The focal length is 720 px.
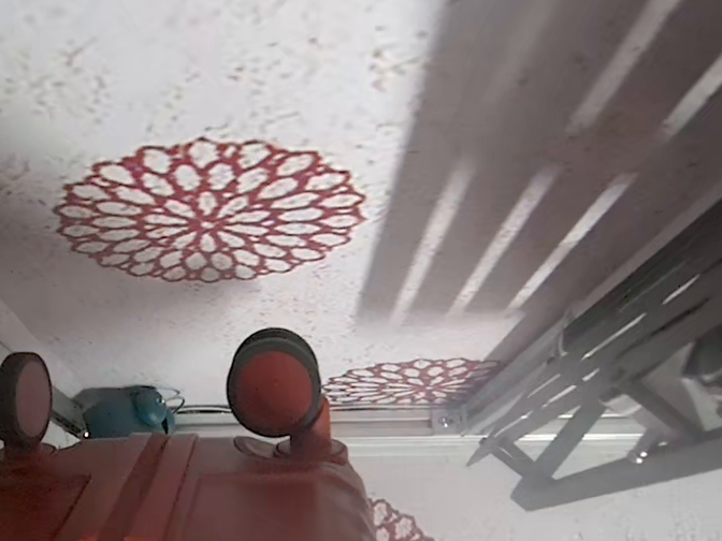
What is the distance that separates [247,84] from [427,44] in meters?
0.063

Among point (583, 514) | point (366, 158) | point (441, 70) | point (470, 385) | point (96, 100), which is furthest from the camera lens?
point (583, 514)

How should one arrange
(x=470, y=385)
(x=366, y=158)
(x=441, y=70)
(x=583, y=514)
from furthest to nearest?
(x=583, y=514), (x=470, y=385), (x=366, y=158), (x=441, y=70)

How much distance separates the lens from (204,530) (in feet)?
0.911

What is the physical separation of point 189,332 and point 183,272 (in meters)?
0.107

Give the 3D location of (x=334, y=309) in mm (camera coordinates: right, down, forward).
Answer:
(-22, 26, 513)

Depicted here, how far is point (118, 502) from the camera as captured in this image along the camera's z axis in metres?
0.303

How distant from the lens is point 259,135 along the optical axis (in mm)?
313

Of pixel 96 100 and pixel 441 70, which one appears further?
pixel 441 70

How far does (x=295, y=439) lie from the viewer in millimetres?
377

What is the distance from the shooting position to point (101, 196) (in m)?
0.337

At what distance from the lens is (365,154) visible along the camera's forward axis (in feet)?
1.115

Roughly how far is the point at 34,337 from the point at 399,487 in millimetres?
457

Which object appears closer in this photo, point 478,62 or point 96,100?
point 96,100

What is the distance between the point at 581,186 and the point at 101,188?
0.224 meters

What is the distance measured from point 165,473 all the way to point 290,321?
0.217 m

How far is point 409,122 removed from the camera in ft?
1.057

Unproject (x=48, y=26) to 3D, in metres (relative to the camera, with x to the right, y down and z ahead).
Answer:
(-0.104, -0.078, 0.234)

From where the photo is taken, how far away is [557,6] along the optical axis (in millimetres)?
274

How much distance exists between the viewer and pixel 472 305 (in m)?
0.528

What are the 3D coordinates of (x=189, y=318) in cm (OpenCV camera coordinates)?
(-12.1, 3.1, 50.1)

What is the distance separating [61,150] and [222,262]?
14.1 cm

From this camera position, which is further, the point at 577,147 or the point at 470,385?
the point at 470,385
